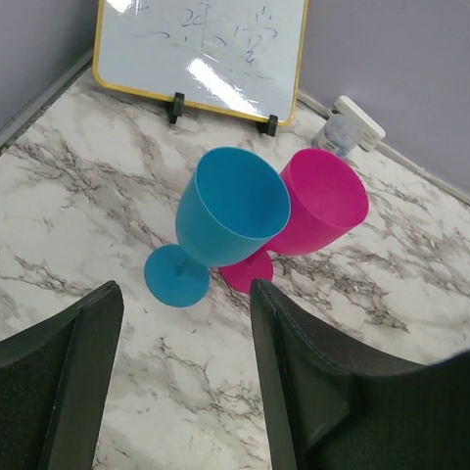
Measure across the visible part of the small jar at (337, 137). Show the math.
Physical size ≈ 5.4 cm
Edges: (324, 126), (351, 148)
Size in the image = sqrt((351 - 324)^2 + (148 - 126)^2) = 35 px
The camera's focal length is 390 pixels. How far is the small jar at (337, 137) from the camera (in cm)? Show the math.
Depth = focal length * physical size / size in the image = 390 * 5.4 / 35 = 60.2 cm
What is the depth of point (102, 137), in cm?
47.7
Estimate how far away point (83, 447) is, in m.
0.100
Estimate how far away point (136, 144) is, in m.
0.492
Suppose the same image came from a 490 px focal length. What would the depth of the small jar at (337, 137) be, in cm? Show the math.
Depth = focal length * physical size / size in the image = 490 * 5.4 / 35 = 75.6 cm
